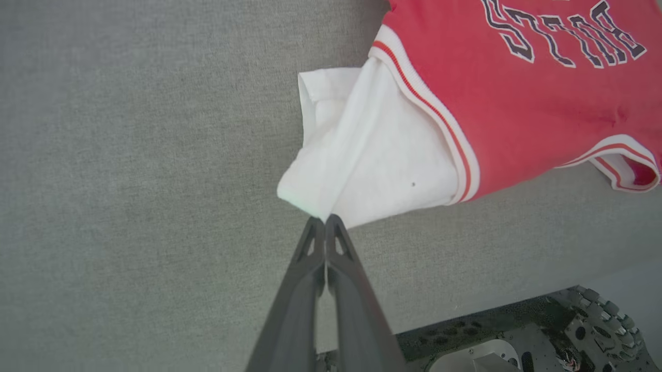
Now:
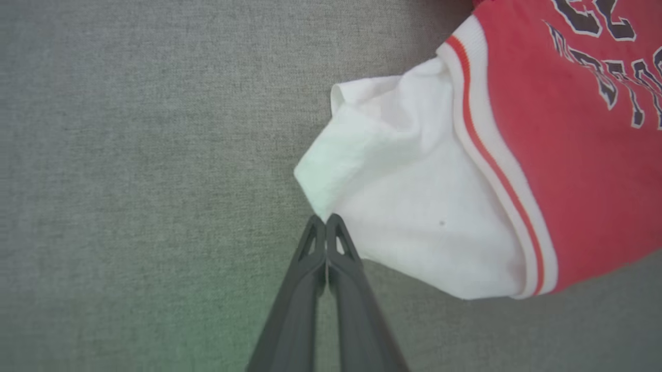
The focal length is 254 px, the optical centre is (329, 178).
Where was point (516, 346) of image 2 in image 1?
[436, 251]
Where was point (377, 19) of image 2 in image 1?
[333, 19]
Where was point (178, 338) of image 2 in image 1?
[216, 250]
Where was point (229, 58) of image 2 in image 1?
[225, 67]
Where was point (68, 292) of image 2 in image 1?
[146, 229]
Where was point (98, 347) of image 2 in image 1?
[169, 259]
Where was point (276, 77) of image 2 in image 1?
[260, 77]
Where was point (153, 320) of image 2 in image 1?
[200, 241]
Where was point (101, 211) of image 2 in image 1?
[158, 178]
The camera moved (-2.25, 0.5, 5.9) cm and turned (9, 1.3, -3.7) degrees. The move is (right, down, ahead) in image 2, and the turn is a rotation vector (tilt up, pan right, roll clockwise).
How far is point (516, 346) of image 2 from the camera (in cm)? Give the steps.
Match in image 1: (436, 251)
Lens distortion: too large to triangulate
Depth by eye: about 12.2 cm
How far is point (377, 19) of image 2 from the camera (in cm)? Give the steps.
Match in image 1: (333, 19)
Lens distortion: small
With the camera's turn undone = (333, 19) rotated by (-9, -1.3, 3.7) degrees = (335, 70)
Shift in y = 70 - 19 = 51 px
Pixels from centre = 70 - 178 = -108 px
Depth = (focal length * move down - pixels from centre * move ahead) / shift = (254 * 0.5 - (-108) * 5.9) / 51 = (127 - (-637.2)) / 51 = 764.2 / 51 = 15.0 cm
